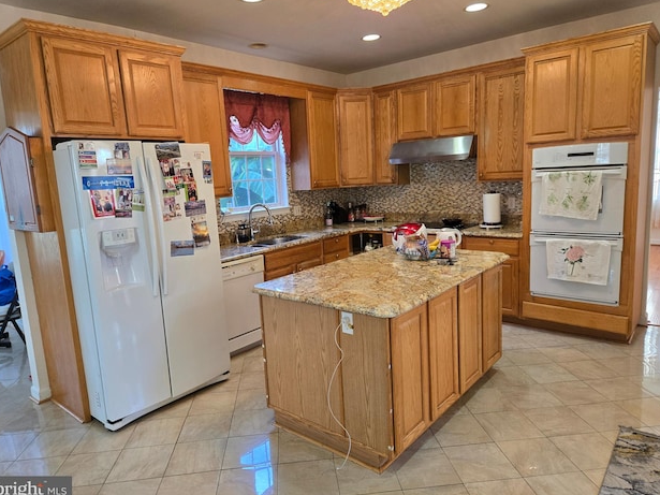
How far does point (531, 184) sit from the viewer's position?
373cm

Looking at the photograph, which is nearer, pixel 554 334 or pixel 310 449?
pixel 310 449

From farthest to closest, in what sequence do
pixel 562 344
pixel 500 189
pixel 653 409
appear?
pixel 500 189 → pixel 562 344 → pixel 653 409

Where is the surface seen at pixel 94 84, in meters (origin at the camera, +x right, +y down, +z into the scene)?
(-1.43, -0.99, 2.68)

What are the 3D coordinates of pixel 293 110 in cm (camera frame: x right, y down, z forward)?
(-39, -147, 471)

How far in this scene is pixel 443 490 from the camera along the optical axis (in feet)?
6.74

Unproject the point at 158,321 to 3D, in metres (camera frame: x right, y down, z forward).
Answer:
(-1.10, 0.47, 2.81)

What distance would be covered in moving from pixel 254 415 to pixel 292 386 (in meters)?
0.52

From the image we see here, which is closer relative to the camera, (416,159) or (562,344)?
(562,344)

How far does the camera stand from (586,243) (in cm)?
349

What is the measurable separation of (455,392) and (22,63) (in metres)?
3.16

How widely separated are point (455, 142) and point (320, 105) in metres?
1.49

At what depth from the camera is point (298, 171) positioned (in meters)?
4.81

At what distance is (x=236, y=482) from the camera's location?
2.18 m

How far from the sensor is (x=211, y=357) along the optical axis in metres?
3.16

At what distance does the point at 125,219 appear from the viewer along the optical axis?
8.57 ft

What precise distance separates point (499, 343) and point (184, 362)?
7.26 feet

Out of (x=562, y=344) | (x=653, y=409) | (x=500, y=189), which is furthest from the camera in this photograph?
(x=500, y=189)

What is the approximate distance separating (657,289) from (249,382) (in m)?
4.69

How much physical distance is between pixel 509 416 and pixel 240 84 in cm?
340

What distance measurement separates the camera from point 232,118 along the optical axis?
165 inches

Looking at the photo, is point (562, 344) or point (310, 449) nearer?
point (310, 449)

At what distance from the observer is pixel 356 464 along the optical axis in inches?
89.5
